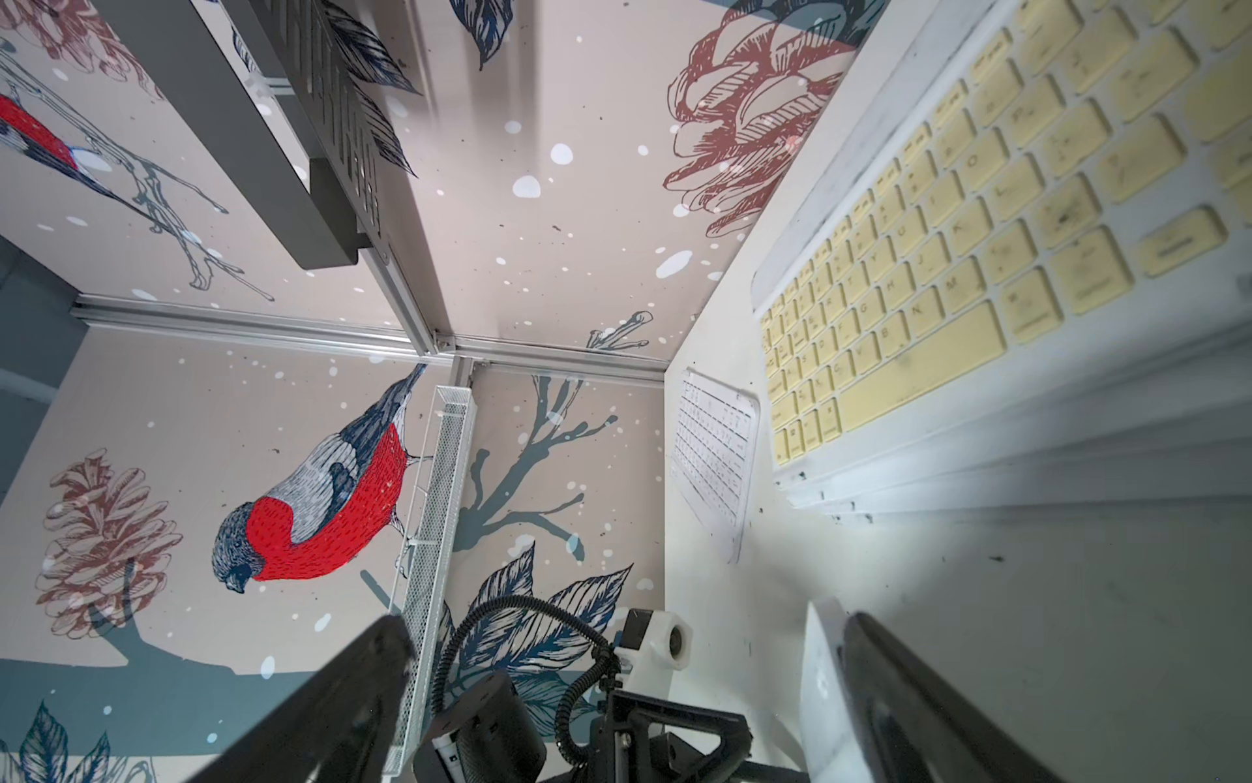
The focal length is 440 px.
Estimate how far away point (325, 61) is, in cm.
30.8
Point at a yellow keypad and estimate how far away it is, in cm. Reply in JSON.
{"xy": [1089, 267], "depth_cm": 11.9}
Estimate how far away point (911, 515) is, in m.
0.220
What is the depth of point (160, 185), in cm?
50.3
